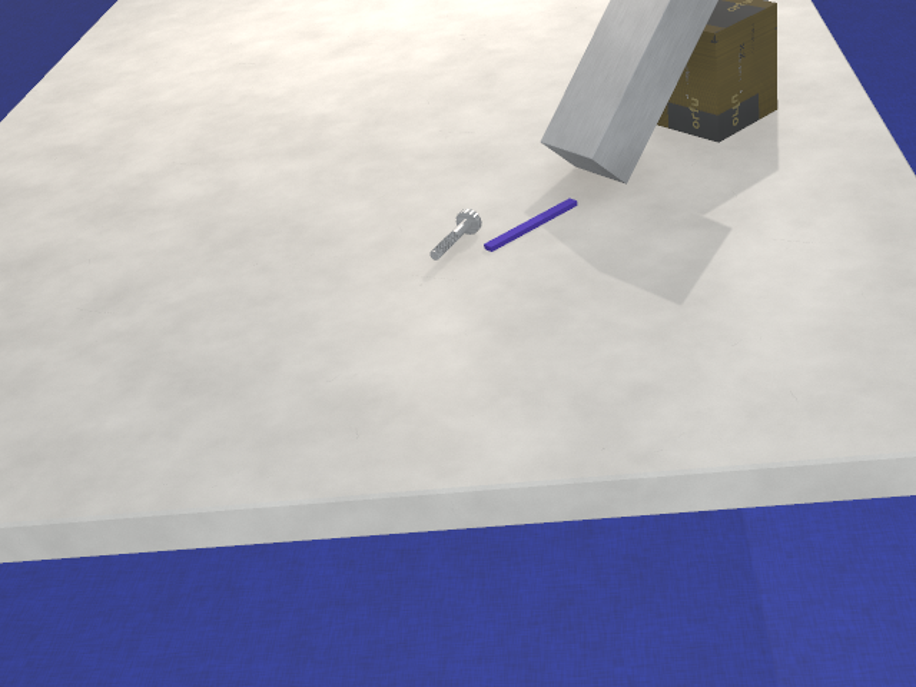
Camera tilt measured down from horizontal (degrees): 33
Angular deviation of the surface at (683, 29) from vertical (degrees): 0
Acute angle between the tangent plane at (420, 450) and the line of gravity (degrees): 90
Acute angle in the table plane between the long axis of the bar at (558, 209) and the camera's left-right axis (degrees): 39
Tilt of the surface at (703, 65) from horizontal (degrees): 90
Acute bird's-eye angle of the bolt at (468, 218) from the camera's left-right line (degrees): 61
